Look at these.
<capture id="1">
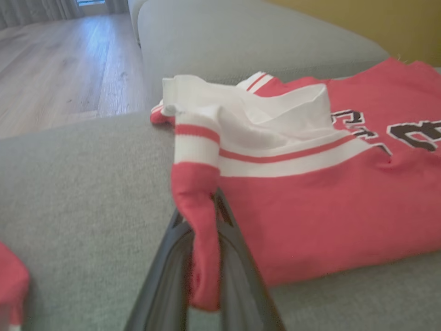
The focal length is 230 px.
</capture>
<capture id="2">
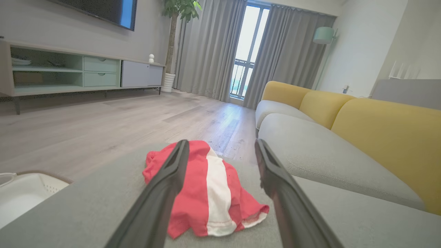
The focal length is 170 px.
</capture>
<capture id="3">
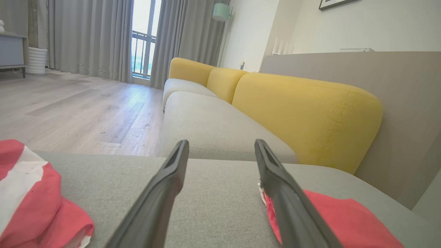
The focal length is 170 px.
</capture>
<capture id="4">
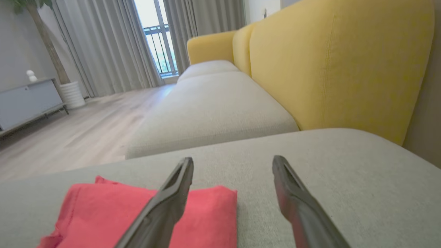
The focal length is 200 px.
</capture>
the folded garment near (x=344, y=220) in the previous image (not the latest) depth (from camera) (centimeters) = 26.0
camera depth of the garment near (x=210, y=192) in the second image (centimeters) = 25.9
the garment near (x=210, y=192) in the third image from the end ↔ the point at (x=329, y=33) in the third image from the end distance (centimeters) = 338.0
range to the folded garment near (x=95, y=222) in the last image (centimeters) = 20.7
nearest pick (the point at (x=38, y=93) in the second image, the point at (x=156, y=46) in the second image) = point at (x=38, y=93) in the second image
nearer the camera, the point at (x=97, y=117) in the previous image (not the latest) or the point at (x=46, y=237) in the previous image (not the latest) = point at (x=46, y=237) in the previous image (not the latest)
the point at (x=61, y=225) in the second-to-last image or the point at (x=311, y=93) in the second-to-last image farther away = point at (x=311, y=93) in the second-to-last image
